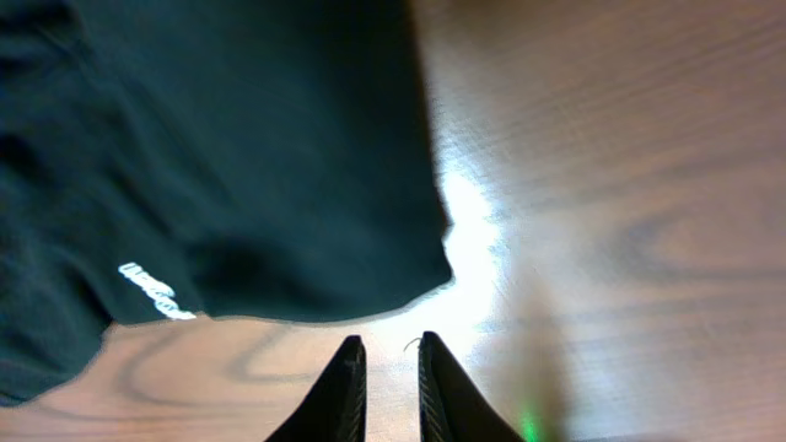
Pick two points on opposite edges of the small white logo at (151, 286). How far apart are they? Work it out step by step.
Real span ≈ 4.0 cm
Edge pixels: (128, 263), (185, 319)
Apparent span = √((185 - 128)² + (319 - 263)²) = 80 px
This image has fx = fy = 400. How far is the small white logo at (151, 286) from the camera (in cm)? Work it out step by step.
Distance = focal length · real span / apparent span = 400 · 4.0 / 80 = 20.0 cm
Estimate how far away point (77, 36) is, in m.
0.140
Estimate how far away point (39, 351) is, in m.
0.207
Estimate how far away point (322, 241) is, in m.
0.166
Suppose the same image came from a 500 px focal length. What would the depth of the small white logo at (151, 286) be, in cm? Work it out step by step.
Distance = focal length · real span / apparent span = 500 · 4.0 / 80 = 25.0 cm
